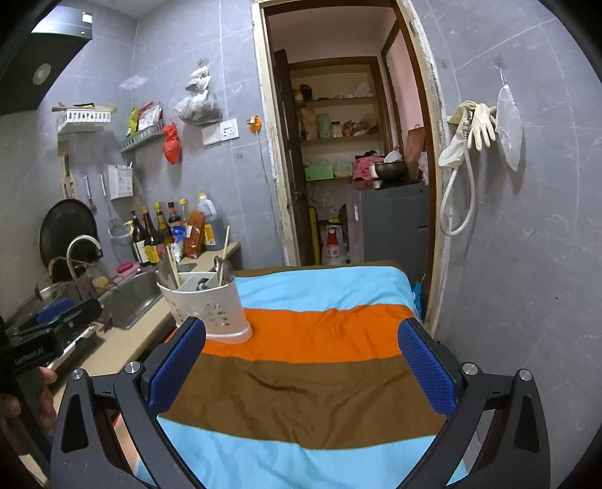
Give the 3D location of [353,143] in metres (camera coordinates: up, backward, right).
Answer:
(1.038, -2.008, 0.527)

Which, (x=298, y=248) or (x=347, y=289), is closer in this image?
(x=347, y=289)

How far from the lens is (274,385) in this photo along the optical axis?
0.300 metres

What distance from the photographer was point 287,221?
3.229 ft

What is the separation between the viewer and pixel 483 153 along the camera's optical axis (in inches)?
23.95

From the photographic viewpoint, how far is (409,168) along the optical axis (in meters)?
1.311

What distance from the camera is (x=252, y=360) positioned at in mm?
362

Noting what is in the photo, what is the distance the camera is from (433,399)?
6.6cm

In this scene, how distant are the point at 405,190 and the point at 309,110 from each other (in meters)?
1.309

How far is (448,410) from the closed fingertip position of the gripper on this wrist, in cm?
9.4

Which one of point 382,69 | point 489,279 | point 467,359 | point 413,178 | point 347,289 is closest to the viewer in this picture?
point 347,289

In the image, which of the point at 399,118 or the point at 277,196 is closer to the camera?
the point at 277,196

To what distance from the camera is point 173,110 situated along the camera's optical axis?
0.827m

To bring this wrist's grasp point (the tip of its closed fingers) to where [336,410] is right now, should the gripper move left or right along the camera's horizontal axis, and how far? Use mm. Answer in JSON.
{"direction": "right", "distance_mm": 48}

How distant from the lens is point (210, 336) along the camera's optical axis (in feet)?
1.347

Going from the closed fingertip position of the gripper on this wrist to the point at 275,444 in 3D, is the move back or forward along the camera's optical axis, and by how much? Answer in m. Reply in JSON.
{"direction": "forward", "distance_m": 0.079}

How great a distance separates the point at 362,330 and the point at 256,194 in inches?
28.69

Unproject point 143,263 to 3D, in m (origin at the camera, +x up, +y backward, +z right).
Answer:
(-0.055, -0.891, -0.713)

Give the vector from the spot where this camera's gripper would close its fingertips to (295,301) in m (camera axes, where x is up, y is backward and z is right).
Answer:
(-0.078, -0.395, -0.008)

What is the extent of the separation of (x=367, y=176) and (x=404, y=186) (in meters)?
0.578

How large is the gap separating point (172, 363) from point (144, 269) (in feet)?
3.377

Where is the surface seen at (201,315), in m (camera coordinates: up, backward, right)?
(-0.119, -0.392, -0.182)

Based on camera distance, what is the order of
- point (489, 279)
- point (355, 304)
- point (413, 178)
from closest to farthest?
point (355, 304) → point (489, 279) → point (413, 178)

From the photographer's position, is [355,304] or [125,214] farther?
[125,214]

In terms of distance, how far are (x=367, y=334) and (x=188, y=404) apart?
1.091ft

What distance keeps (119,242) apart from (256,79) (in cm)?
94.0

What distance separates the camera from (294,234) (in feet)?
3.388
